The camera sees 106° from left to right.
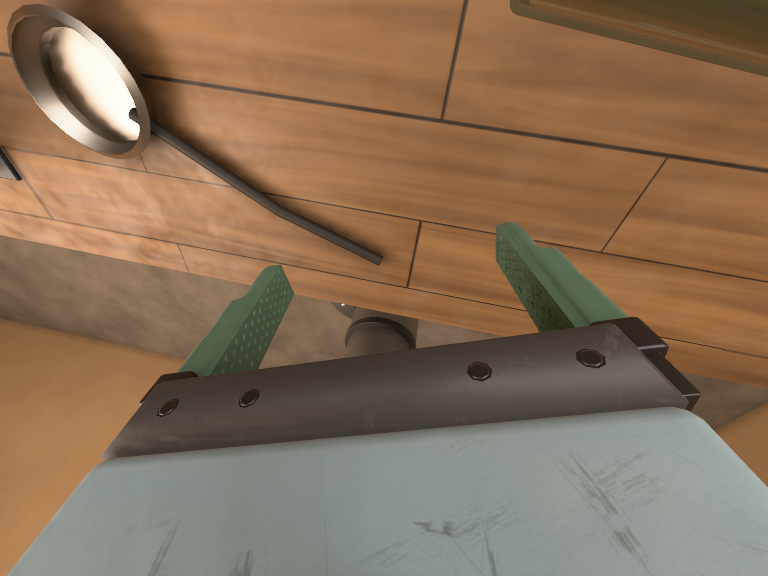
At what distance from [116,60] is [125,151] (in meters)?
0.082

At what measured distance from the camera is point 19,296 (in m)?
1.986

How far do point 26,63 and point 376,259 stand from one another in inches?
13.47

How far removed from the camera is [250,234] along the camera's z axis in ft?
1.128

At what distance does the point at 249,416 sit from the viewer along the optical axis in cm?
6.1

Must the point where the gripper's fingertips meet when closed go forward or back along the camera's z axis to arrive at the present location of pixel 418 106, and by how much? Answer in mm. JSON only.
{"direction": "forward", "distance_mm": 81}

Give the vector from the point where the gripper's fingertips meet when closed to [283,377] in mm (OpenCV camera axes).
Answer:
(-25, 35, -84)

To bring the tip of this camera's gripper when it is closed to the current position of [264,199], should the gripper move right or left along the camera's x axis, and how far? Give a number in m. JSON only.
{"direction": "left", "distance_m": 0.124}

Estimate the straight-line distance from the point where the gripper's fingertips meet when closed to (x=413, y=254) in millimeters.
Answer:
174

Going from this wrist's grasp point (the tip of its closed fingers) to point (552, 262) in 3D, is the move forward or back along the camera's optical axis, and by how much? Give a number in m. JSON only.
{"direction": "back", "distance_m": 0.049}

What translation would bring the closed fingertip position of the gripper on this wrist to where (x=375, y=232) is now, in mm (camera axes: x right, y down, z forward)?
(-11, -46, 160)

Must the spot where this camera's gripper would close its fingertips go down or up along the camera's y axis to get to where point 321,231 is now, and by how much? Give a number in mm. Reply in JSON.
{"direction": "up", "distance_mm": 47}

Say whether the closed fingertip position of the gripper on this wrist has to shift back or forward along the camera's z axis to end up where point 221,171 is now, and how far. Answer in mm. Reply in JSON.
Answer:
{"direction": "forward", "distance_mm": 133}

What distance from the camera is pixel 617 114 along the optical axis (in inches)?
8.44

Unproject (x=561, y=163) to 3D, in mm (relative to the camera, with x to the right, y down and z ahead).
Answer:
(148, -104, 241)

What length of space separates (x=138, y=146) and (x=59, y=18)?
0.290 feet

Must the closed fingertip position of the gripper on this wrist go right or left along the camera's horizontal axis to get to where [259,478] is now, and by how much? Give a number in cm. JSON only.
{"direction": "left", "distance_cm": 2.2}

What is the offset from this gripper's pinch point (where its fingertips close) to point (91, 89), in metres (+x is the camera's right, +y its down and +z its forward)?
(-0.269, -0.168, 0.112)

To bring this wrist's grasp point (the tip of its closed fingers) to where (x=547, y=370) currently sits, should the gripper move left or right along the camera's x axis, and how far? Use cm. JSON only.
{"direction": "right", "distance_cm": 3.0}

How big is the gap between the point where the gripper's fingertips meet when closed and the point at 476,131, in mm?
161
